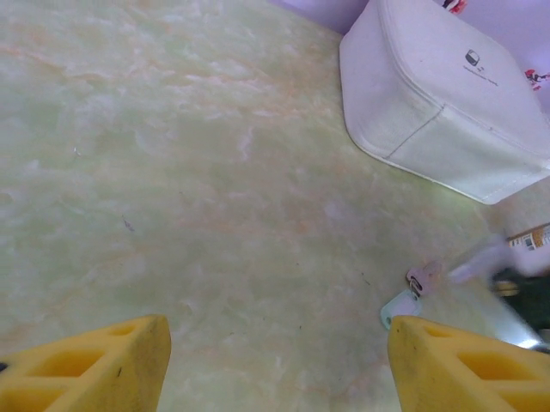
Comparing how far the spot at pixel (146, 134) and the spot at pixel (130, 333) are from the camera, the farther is the spot at pixel (146, 134).
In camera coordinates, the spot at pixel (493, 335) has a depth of thirty-two centimetres.
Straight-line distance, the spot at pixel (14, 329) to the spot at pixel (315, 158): twenty-six centimetres.
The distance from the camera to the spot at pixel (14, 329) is seventeen centimetres.
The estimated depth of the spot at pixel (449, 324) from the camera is thirty-one centimetres.
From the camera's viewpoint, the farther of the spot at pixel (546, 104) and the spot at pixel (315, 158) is the spot at pixel (546, 104).
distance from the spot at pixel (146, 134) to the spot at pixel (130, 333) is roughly twenty-one centimetres
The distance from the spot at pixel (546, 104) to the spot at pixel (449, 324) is sixty-three centimetres.
